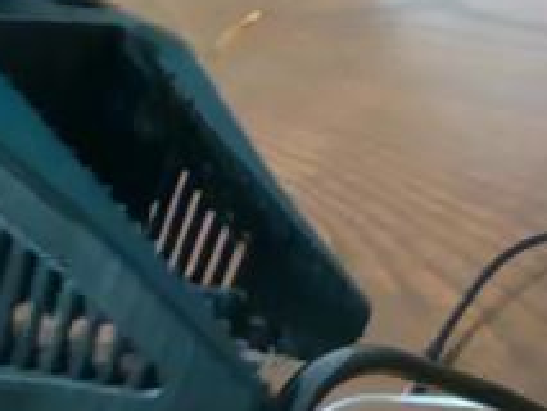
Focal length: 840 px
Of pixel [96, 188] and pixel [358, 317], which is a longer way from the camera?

Pixel [358, 317]

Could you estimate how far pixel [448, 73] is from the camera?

61.7 cm

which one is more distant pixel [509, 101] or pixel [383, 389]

Pixel [509, 101]

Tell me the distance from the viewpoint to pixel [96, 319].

11.5 cm

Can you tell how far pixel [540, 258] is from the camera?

40.9 cm

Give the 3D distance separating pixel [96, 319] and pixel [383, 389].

30.2 cm

